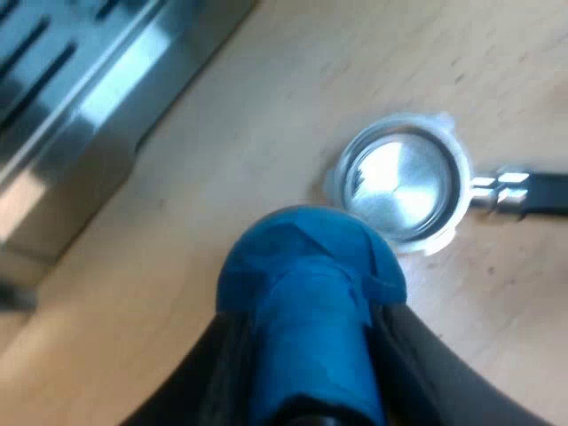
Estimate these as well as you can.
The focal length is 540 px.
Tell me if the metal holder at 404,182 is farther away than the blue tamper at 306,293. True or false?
true
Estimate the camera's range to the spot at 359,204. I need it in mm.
250 mm
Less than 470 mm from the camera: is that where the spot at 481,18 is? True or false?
true
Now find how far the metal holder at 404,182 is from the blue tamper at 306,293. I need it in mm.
150 mm
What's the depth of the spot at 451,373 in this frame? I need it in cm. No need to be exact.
8 cm
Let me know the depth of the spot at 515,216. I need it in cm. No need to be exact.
26 cm
